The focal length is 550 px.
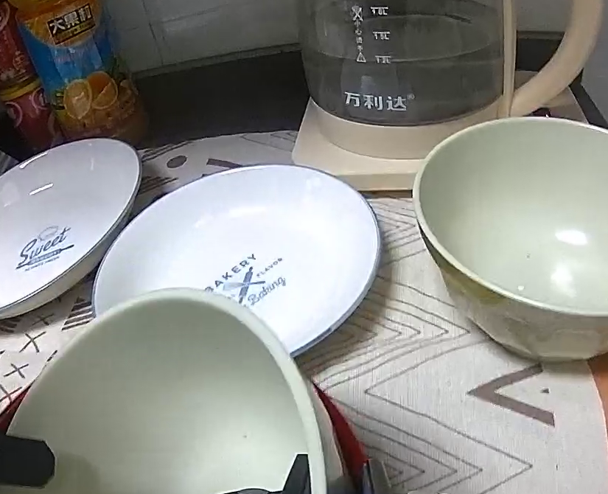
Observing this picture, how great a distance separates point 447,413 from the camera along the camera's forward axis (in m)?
0.252

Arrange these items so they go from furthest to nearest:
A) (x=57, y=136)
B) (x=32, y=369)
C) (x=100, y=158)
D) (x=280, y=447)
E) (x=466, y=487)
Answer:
1. (x=57, y=136)
2. (x=100, y=158)
3. (x=32, y=369)
4. (x=466, y=487)
5. (x=280, y=447)

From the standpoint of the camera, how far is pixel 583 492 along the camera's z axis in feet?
0.686

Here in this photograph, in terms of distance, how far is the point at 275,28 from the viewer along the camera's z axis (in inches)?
20.11

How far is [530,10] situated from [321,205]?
30.6 centimetres

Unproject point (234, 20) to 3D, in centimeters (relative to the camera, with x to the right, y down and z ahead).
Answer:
(-7.0, -22.5, 50.8)

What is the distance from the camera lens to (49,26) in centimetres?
41.2

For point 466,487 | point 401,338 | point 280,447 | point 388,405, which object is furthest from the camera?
point 401,338

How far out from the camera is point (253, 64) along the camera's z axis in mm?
518

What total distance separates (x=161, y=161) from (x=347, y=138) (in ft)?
0.599

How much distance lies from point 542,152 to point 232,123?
0.285 metres

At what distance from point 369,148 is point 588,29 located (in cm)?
17.3

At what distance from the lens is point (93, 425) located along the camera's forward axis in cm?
18.7

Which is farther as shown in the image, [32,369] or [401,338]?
[32,369]

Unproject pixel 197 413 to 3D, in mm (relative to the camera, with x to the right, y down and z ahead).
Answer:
(-40, 60, 193)

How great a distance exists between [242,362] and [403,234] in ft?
0.644

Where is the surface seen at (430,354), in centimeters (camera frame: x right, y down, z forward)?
(6.6, 5.6, 28.0)

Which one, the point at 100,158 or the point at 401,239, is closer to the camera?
the point at 401,239

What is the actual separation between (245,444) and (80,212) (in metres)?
0.316

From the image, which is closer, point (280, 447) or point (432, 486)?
point (280, 447)

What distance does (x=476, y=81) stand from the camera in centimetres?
33.9

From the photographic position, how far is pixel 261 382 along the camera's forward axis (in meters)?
0.179

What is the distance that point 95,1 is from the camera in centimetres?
42.9
